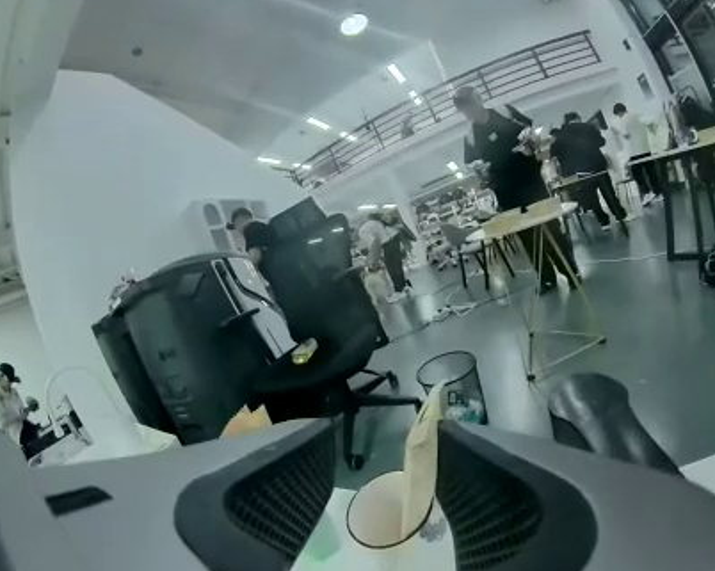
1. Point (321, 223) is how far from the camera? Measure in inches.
53.9 inches
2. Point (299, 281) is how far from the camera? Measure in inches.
55.2 inches
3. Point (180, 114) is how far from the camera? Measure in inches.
108.2 inches
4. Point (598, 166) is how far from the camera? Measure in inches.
89.9 inches
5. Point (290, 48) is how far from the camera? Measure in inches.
171.7 inches
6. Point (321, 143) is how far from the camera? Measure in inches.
249.1 inches
